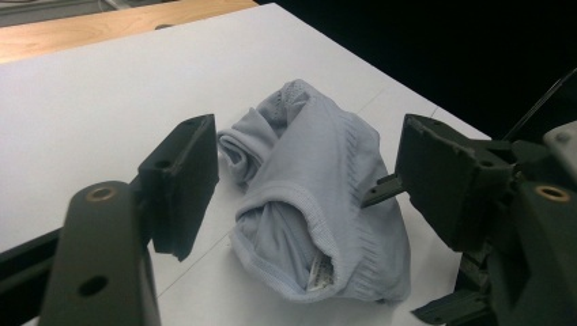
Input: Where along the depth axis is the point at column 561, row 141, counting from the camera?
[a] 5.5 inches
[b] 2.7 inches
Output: [a] 5.5 inches
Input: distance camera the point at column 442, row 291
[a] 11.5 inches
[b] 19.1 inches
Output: [a] 11.5 inches
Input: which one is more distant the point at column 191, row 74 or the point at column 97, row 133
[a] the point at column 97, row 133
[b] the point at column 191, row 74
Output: [b] the point at column 191, row 74
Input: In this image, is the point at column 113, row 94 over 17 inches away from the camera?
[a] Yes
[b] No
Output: [b] No
